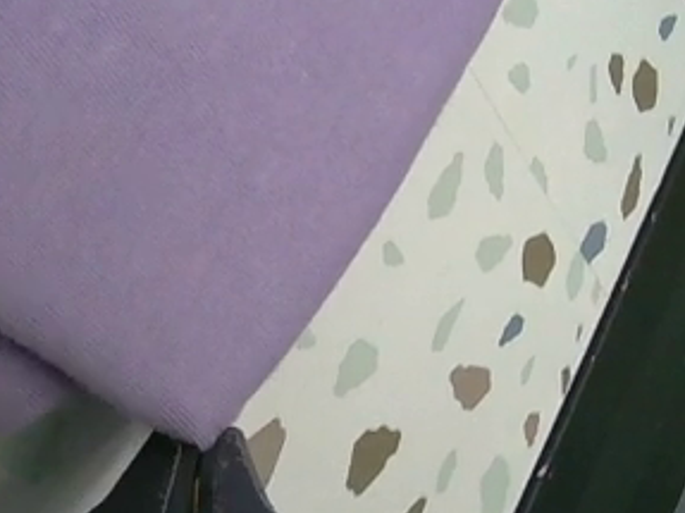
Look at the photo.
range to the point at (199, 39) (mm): 123
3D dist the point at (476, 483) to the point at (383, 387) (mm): 60
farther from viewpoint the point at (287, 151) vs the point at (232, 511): point at (287, 151)
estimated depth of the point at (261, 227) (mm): 136
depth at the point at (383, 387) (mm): 215
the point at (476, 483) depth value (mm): 257
